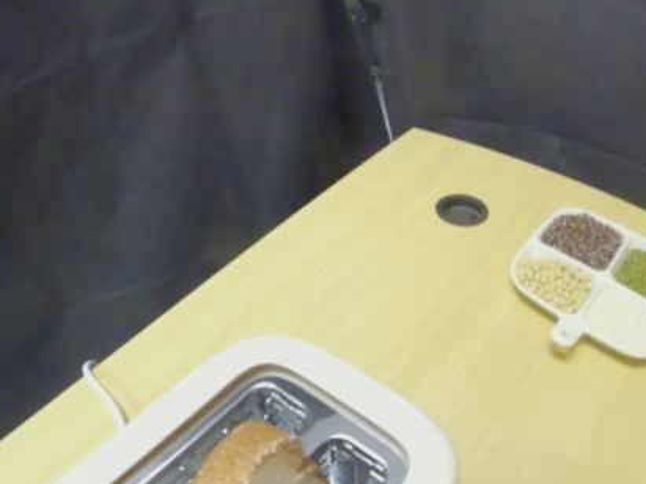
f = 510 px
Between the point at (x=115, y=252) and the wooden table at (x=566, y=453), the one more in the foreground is the wooden table at (x=566, y=453).
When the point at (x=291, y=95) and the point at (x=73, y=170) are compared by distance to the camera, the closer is the point at (x=73, y=170).
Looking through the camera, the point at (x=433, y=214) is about 0.53 meters away.
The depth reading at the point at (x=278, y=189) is 0.75 meters.
